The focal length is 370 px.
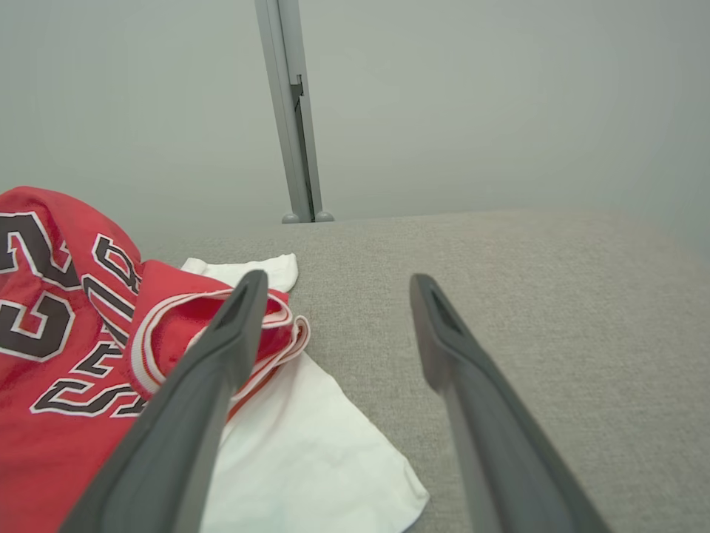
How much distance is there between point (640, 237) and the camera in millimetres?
374

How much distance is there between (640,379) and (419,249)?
0.656ft

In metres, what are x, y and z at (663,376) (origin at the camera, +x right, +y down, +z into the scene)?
(0.192, 0.069, 0.226)

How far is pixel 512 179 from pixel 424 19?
0.32 meters

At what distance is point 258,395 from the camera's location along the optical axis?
8.75 inches

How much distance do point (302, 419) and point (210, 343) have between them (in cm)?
13.8

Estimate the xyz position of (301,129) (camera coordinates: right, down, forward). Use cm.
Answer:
(-10.2, -25.9, 67.3)

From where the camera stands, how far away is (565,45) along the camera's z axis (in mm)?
567

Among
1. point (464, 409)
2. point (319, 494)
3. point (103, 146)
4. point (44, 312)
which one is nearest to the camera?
point (464, 409)

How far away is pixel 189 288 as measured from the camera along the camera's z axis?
0.691ft

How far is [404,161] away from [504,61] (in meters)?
0.22

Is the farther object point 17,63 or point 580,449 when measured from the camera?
point 17,63

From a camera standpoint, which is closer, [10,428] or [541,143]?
[10,428]

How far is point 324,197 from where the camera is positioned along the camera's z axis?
0.72 meters

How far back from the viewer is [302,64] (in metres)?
0.60

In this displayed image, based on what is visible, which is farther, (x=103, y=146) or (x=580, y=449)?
(x=103, y=146)

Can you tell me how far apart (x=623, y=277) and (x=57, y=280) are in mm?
433

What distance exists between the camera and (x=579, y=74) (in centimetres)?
58.7

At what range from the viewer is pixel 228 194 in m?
0.72

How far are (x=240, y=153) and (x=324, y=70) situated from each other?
21.6cm

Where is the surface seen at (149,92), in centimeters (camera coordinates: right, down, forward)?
(-36.6, -31.1, 61.9)

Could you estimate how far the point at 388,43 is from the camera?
574 mm

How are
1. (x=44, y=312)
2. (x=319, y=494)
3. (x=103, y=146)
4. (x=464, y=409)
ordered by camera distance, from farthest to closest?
(x=103, y=146) > (x=44, y=312) > (x=319, y=494) > (x=464, y=409)
